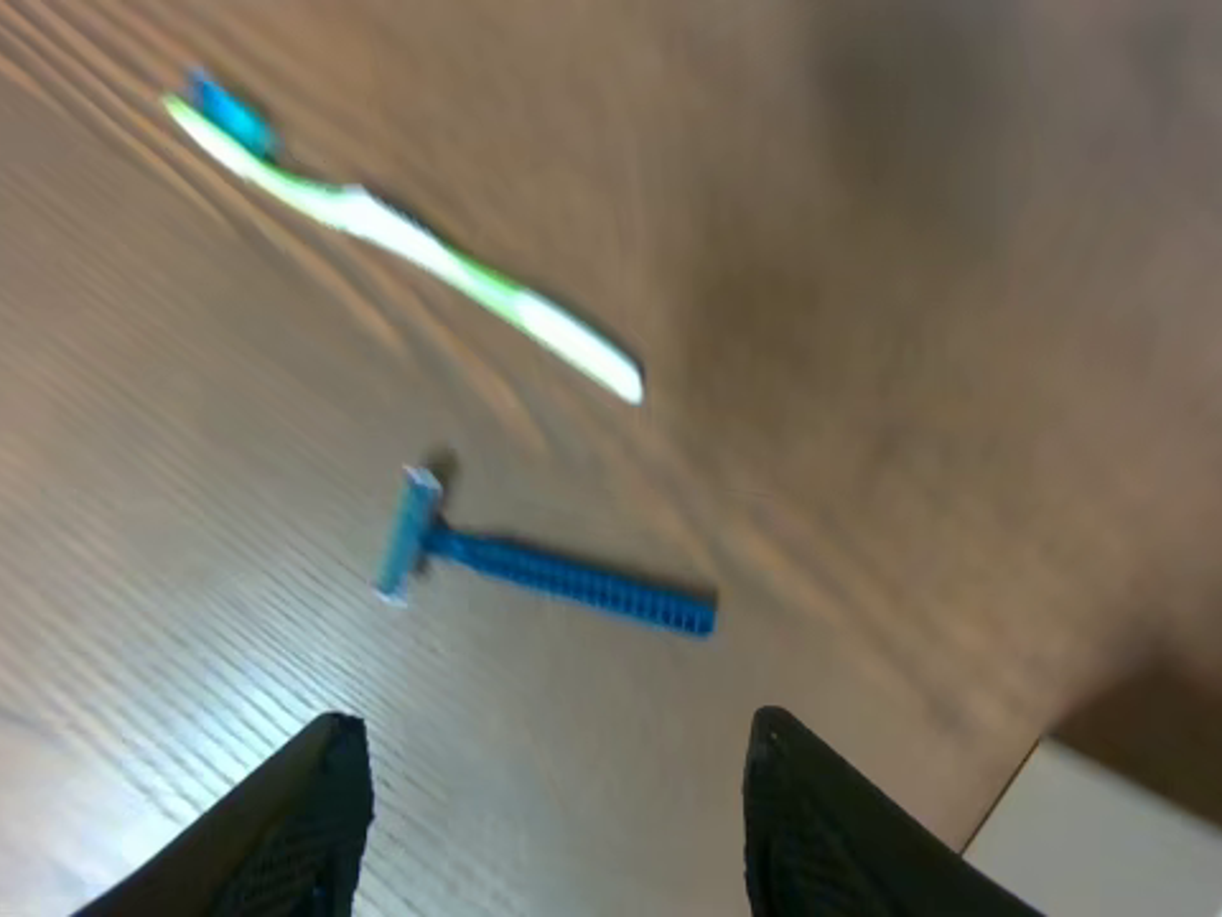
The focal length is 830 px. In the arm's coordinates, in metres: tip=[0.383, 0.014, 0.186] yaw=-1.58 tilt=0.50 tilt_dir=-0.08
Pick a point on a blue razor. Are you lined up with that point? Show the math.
Blue razor: at (543, 571)
Spot straight below the gripper: (512, 581)
Offset right in the picture ≈ 0.011 m
Offset up in the picture ≈ 0.003 m
Picture right, in the arm's axes = (cos(yaw), sin(yaw)) = (cos(-1.58), sin(-1.58)) = (-0.009, -1.000)
Picture up, in the arm's axes = (-sin(yaw), cos(yaw)) = (1.000, -0.009)
Move = offset right × picture right + offset up × picture up = 0.011 × (-0.009, -1.000) + 0.003 × (1.000, -0.009) = (0.003, -0.011) m
Goal = tip + move = (0.383, 0.014) + (0.003, -0.011) = (0.386, 0.003) m
Distance to move = √(0.003² + (-0.011)²) = 0.011 m
Lined up (within 0.02 m)? 0.011 < 0.02, so yes
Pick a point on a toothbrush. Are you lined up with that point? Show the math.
Toothbrush: at (215, 118)
Spot straight below the gripper: (512, 581)
Offset right in the picture ≈ -0.105 m
Offset up in the picture ≈ 0.160 m
Picture right, in the arm's axes = (cos(yaw), sin(yaw)) = (cos(-1.58), sin(-1.58)) = (-0.009, -1.000)
Picture up, in the arm's axes = (-sin(yaw), cos(yaw)) = (1.000, -0.009)
Move = offset right × picture right + offset up × picture up = -0.105 × (-0.009, -1.000) + 0.160 × (1.000, -0.009) = (0.161, 0.104) m
Goal = tip + move = (0.383, 0.014) + (0.161, 0.104) = (0.544, 0.118) m
Distance to move = √(0.161² + 0.104²) = 0.192 m
Lined up (within 0.02 m)? 0.192 ≥ 0.02, so no
